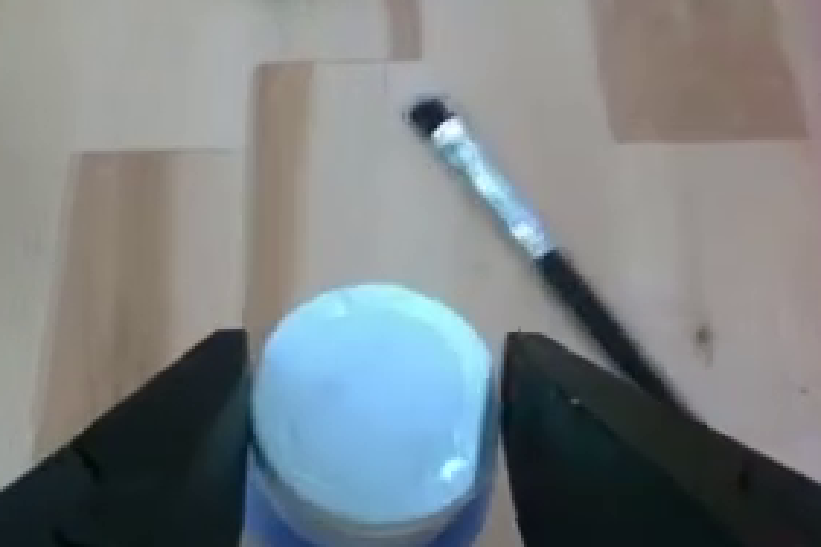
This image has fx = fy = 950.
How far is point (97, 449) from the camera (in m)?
0.075
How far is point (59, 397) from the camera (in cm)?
20.6
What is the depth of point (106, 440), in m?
0.077
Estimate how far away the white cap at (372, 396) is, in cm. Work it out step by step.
Actual size ≈ 2.9 cm
Edge pixels: (372, 286), (372, 533)
Size in the image = 533 − 286 = 247 px
Distance from the camera = focal length × actual size / size in the image = 950 × 2.9 / 247 = 11.2 cm
